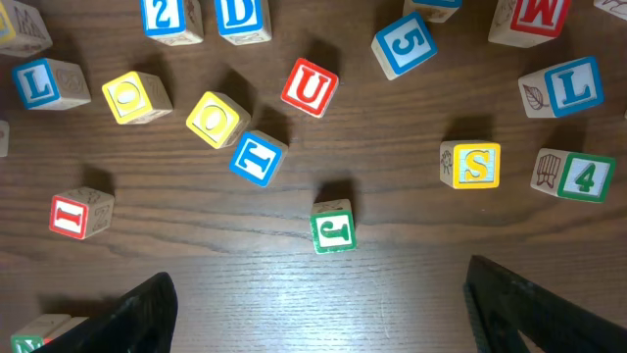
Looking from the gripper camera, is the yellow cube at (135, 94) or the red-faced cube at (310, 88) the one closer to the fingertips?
The red-faced cube

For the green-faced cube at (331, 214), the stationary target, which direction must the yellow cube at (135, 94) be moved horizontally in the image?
Right

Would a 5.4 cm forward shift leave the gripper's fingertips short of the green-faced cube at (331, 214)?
Yes

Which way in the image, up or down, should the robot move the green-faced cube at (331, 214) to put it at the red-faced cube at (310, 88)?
Up

